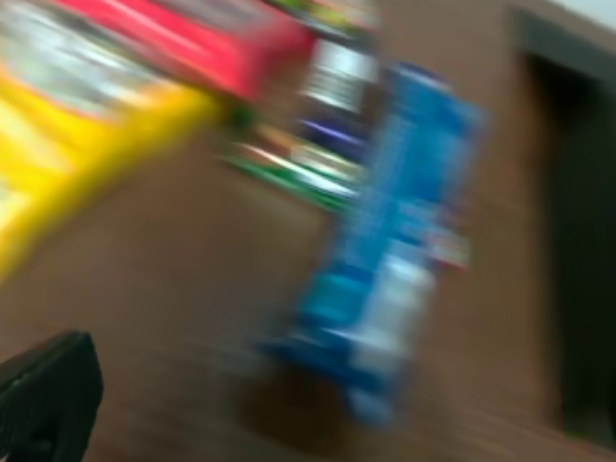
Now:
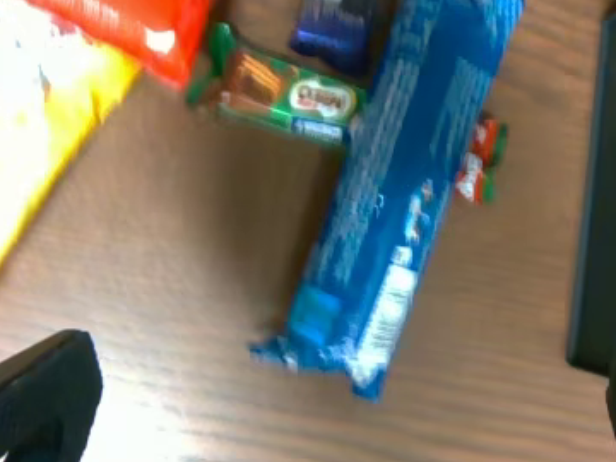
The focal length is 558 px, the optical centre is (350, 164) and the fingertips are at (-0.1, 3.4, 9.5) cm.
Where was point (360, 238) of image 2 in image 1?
[375, 231]
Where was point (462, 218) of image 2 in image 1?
[449, 284]
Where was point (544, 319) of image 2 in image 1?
[526, 387]
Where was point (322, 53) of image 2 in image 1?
[324, 140]
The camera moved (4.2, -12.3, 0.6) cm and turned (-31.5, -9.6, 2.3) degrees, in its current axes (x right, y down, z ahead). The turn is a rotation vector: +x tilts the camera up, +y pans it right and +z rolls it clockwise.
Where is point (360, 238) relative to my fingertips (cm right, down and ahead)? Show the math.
Same point in image 1: (375, 231)
Lens distortion: small
Without the rotation = (375, 231) rotated by (31.5, 9.6, -2.3) degrees = (476, -99)
Parallax in y = -99 - 238 = -337 px
Pixels from centre = -99 - 164 = -263 px
Depth = (focal length * move down - pixels from centre * move ahead) / parallax = (558 * (-12.3) - (-263) * 0.6) / (-337) = (-6863.4 - (-157.8)) / (-337) = -6705.6 / (-337) = 19.9 cm
Right of the camera = (x - centre x) * depth / focal length = (360 - 350) * 19.9 / 558 = 0.4 cm
Down from the camera = (y - centre y) * depth / focal length = (238 - 164) * 19.9 / 558 = 2.6 cm
From the fingertips = (right, down, depth) - fingertips = (0.4, 2.6, 19.9) - (-0.1, 3.4, 9.5) = (0.5, -0.8, 10.4) cm
Is that point where the fingertips would close? no
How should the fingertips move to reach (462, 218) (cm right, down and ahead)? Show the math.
Same point in image 1: (449, 284)
Lens distortion: small
Without the rotation = (449, 284) rotated by (31.5, 9.6, -2.3) degrees = (556, -41)
Parallax in y = -41 - 218 = -259 px
Pixels from centre = -41 - 164 = -205 px
Depth = (focal length * move down - pixels from centre * move ahead) / parallax = (558 * (-12.3) - (-205) * 0.6) / (-259) = (-6863.4 - (-123)) / (-259) = -6740.4 / (-259) = 26.0 cm
Right of the camera = (x - centre x) * depth / focal length = (462 - 350) * 26.0 / 558 = 5.2 cm
Down from the camera = (y - centre y) * depth / focal length = (218 - 164) * 26.0 / 558 = 2.5 cm
From the fingertips = (right, down, depth) - fingertips = (5.2, 2.5, 26.0) - (-0.1, 3.4, 9.5) = (5.3, -0.9, 16.5) cm
Is that point where the fingertips would close? no
